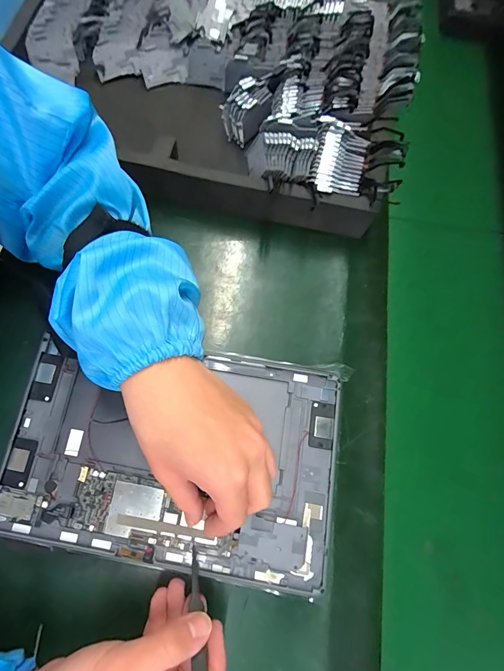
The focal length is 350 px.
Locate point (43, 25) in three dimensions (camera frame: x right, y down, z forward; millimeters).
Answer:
(-234, -338, 403)

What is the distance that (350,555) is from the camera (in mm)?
279

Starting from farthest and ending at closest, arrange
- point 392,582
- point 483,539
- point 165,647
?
1. point 483,539
2. point 392,582
3. point 165,647

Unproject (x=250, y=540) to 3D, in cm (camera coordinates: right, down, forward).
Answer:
(-0.3, 15.2, 24.5)

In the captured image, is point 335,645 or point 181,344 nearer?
point 181,344

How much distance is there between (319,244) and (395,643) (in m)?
0.348

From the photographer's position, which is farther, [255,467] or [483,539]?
[483,539]

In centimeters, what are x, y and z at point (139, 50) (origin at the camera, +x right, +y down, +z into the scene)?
(-12.8, -30.7, 41.2)

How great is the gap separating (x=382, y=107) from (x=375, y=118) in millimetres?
16

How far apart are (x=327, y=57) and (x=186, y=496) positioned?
44.8cm

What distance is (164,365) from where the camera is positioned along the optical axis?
0.662ft

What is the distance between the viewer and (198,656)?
0.188m

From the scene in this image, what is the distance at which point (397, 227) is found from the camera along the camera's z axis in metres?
0.419

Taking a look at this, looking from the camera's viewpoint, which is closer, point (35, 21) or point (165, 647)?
point (165, 647)

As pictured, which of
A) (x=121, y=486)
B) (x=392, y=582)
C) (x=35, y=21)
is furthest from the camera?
(x=35, y=21)

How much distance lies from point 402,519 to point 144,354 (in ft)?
0.844

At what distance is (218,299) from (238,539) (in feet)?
0.688

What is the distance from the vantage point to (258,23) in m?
0.409

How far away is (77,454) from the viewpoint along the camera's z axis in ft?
0.843

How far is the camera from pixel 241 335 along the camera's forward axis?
34.0 cm

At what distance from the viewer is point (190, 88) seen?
0.422 metres

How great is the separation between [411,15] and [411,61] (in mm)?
59

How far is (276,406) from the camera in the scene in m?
0.294
